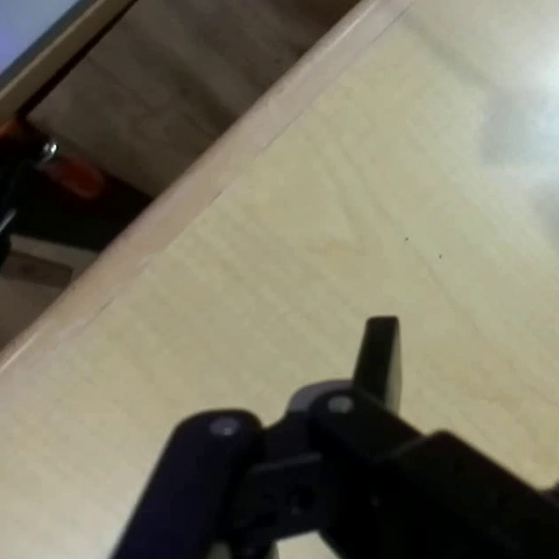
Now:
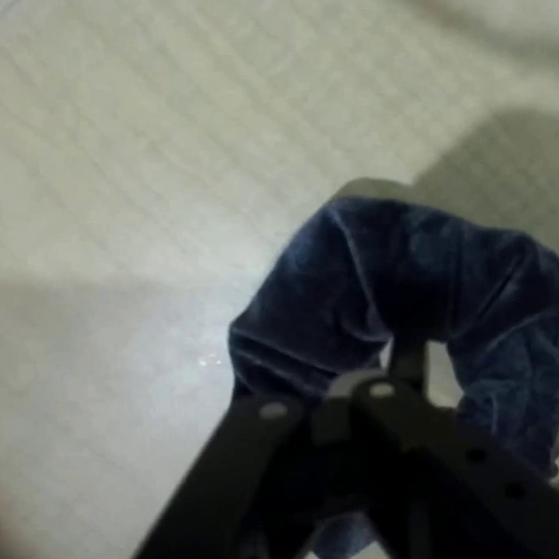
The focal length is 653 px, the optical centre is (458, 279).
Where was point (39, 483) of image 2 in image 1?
out of view
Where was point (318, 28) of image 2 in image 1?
[119, 448]
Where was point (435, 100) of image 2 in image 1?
hidden
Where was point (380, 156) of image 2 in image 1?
hidden
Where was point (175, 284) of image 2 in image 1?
out of view
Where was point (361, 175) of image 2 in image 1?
hidden
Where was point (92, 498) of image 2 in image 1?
out of view
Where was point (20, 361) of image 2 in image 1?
out of view
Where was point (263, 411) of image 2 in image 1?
on the gripper
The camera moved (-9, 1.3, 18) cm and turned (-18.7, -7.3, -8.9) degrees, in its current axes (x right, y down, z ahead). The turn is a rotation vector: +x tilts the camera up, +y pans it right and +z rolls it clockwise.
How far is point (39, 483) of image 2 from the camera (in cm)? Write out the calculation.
In image 1: out of view, so can't triangulate
Depth ≈ 19.6 cm
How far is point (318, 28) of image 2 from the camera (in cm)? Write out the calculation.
In image 1: (119, 448)
Lens distortion: small
Corrected for the turn = (119, 448) rotated by (18.7, 7.3, 8.9) degrees = (219, 184)
Parallax in y = 184 - 28 = 156 px
Pixels from centre = 184 - 279 = -95 px
Depth = (focal length × move down - pixels from centre × move ahead) / parallax = (653 × 1.3 - (-95) × 18) / 156 = (848.9 - (-1710)) / 156 = 2558.9 / 156 = 16.4 cm
